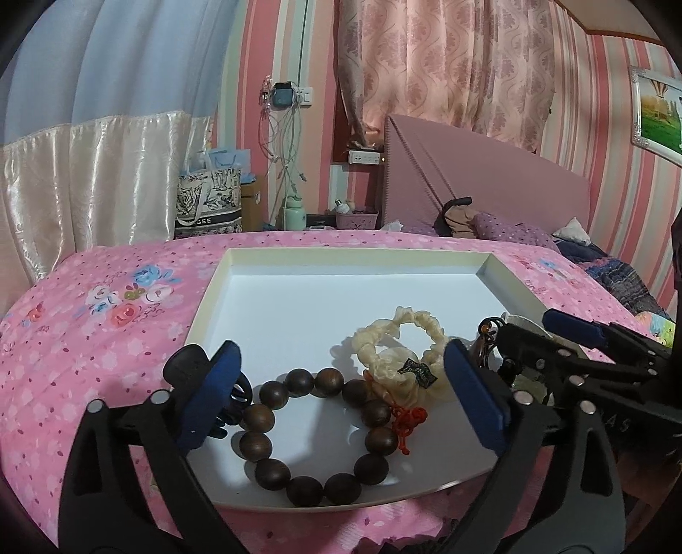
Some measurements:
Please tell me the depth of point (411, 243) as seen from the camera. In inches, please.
about 14.4 in
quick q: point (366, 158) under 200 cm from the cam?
yes
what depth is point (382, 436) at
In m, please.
about 0.125 m
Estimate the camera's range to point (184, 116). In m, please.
about 0.505 m
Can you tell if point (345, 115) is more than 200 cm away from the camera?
no
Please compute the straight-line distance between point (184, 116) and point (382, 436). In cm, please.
about 75.8 cm
